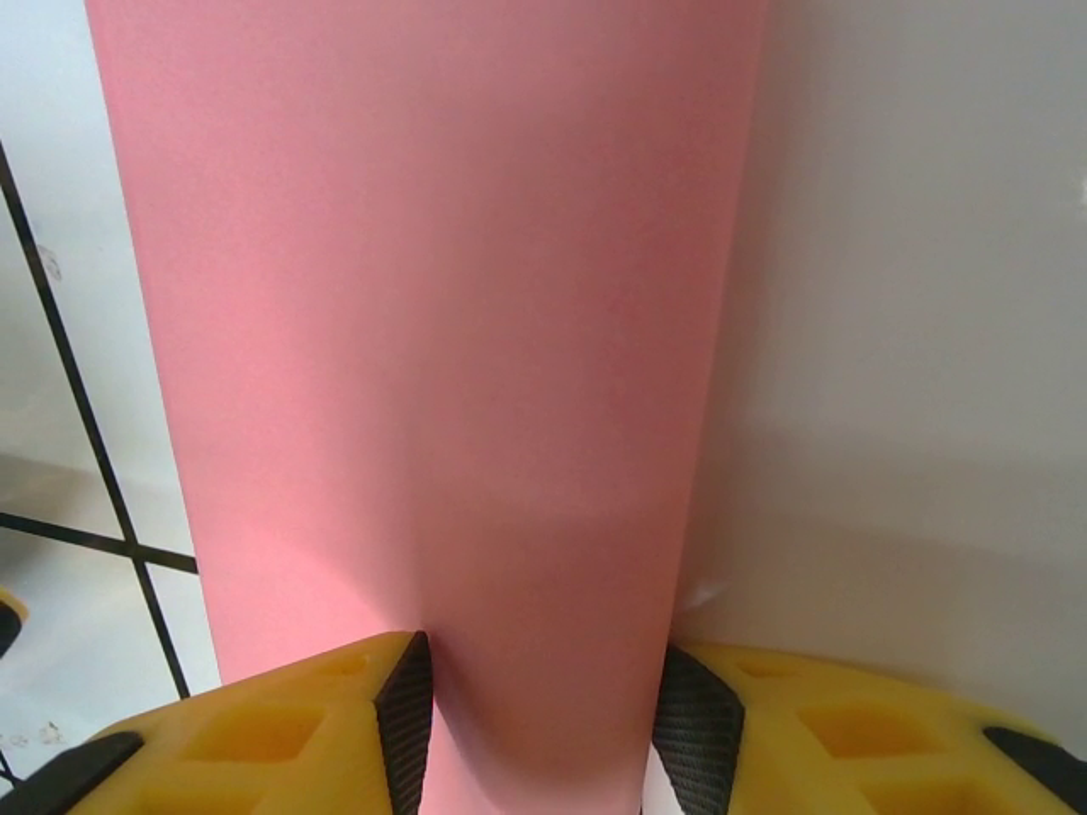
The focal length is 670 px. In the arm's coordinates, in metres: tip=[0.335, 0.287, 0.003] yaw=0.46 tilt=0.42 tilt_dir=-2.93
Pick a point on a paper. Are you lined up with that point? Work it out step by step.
Paper: at (444, 306)
Spot straight below the gripper: (557, 662)
Offset right in the image ≈ -0.007 m
Offset up in the image ≈ 0.051 m
Image right, in the arm's axes = (cos(yaw), sin(yaw)) = (cos(0.46), sin(0.46)) = (0.896, 0.444)
Image up, in the arm's axes = (-sin(yaw), cos(yaw)) = (-0.444, 0.896)
Move = offset right × image right + offset up × image up = -0.007 × (0.896, 0.444) + 0.051 × (-0.444, 0.896) = (-0.029, 0.043) m
Target = tip + move = (0.335, 0.287) + (-0.029, 0.043) = (0.306, 0.330) m
Length of the move = √((-0.029)² + 0.043²) = 0.052 m
Lined up (within 0.02 m)? 0.052 ≥ 0.02, so no
